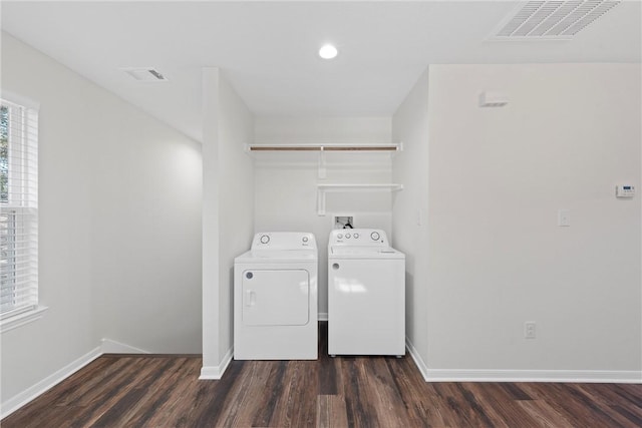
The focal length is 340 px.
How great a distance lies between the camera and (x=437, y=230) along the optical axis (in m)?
2.45

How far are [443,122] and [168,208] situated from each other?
342 centimetres

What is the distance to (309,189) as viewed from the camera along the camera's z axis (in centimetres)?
379

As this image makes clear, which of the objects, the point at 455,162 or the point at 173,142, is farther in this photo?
the point at 173,142

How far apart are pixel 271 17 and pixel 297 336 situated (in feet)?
7.47

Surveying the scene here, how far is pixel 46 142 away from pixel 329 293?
7.67ft

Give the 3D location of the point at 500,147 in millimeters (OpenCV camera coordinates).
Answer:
(1290, -477, 2438)

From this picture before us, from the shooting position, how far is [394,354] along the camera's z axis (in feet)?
9.18

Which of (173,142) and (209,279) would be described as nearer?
(209,279)

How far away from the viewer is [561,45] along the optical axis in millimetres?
2164

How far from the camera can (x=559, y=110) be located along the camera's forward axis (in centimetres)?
242

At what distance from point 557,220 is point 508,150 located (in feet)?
2.00

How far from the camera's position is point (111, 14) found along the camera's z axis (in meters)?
1.85

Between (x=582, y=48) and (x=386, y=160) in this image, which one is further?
(x=386, y=160)

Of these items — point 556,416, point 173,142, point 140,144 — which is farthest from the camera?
point 173,142

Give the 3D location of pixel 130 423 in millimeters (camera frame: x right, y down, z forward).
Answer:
(-1087, 1199, 1935)

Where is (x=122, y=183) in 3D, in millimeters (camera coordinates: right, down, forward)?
(-1969, -299, 3363)

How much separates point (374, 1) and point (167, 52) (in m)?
1.41

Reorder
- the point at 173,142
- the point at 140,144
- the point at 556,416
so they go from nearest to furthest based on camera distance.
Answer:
1. the point at 556,416
2. the point at 140,144
3. the point at 173,142

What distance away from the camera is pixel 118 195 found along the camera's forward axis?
10.8 feet

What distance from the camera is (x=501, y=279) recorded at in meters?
2.44

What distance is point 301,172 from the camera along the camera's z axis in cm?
379

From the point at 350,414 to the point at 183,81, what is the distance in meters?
2.73
